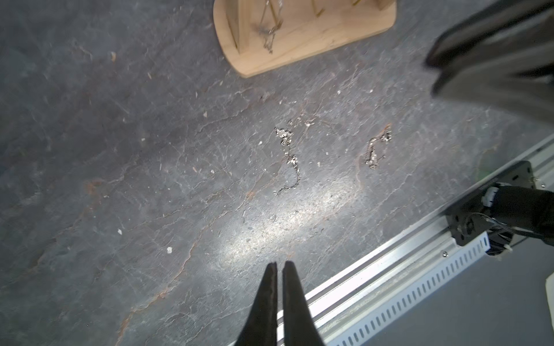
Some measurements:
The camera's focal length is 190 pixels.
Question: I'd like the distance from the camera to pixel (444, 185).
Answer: The distance between the lens and pixel (444, 185) is 33.4 centimeters.

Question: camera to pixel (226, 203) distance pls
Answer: The z-distance from the camera to pixel (226, 203) is 25.6 centimeters.

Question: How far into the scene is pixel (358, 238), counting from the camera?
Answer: The depth of pixel (358, 238) is 30.3 centimeters.

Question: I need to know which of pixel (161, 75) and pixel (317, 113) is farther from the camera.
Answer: Looking at pixel (161, 75) and pixel (317, 113), the one further back is pixel (317, 113).

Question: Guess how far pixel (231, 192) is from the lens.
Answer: Judging by eye, pixel (231, 192) is 25.6 centimeters from the camera.

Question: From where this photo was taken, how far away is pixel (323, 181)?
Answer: Pixel (323, 181) lies at roughly 28.3 centimeters from the camera.

